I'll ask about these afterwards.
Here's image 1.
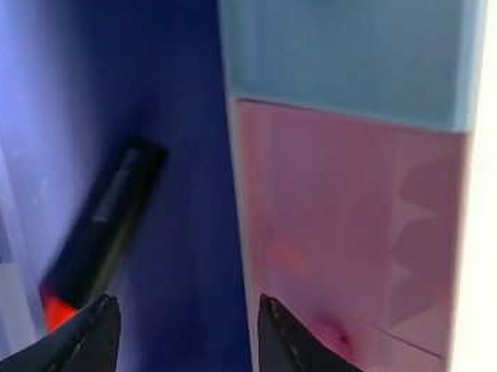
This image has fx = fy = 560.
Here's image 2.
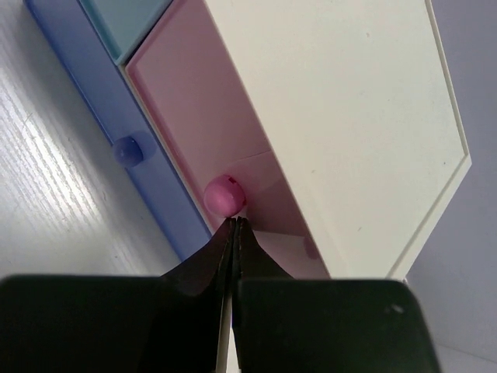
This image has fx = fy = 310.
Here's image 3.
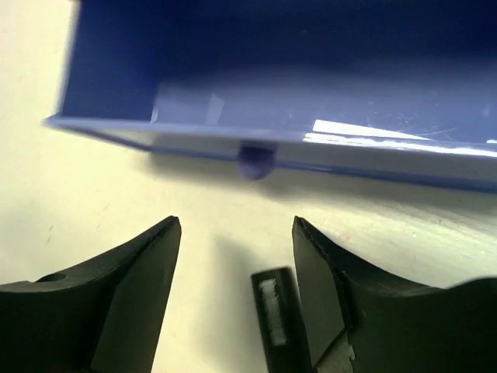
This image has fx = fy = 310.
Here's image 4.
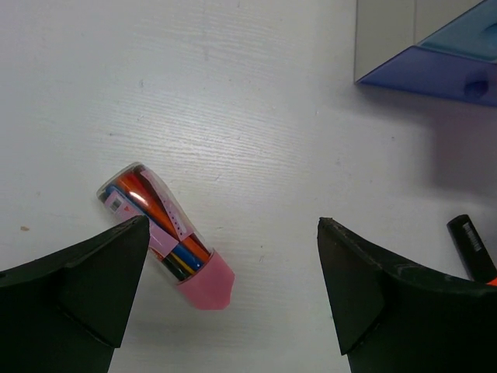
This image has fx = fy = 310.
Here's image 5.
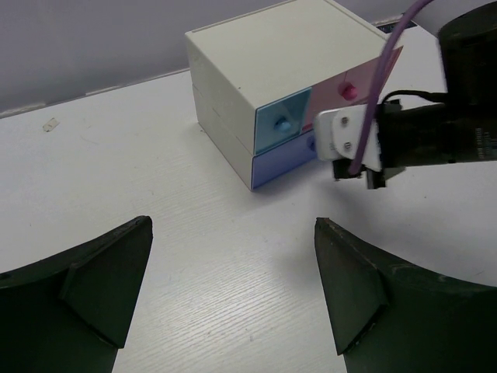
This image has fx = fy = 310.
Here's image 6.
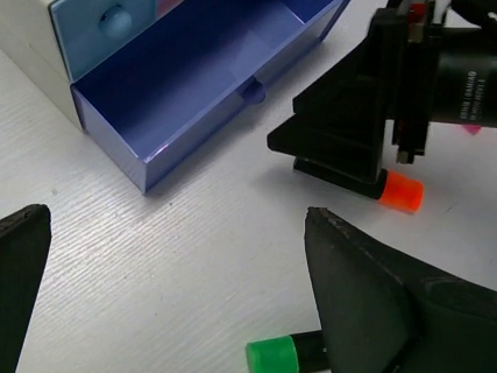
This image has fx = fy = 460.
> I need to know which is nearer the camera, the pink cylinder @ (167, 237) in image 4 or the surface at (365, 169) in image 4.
The nearer one is the pink cylinder @ (167, 237) in image 4.
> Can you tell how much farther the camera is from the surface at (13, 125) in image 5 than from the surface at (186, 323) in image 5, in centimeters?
About 17.4 cm further away.
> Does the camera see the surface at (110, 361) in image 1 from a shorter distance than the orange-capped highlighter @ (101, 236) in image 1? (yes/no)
yes
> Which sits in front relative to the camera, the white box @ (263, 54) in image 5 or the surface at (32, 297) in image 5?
The surface at (32, 297) in image 5 sits closer.
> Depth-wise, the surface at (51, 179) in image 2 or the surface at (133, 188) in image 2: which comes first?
Pretty sure it's the surface at (51, 179) in image 2.
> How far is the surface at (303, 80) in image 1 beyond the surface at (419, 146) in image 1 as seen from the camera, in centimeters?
Roughly 2.0 cm farther from the camera.
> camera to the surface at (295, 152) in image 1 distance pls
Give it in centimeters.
It's roughly 15.9 cm from the lens.
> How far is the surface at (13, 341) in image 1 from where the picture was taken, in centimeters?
The depth is 20.3 cm.
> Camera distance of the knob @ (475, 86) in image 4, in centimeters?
That's 29.5 cm.
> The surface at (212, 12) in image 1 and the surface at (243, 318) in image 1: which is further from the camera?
I think the surface at (243, 318) in image 1.
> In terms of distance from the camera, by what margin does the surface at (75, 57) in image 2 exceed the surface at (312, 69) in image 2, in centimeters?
6.3 cm, approximately.
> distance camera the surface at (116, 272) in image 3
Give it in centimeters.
About 8.2 cm.
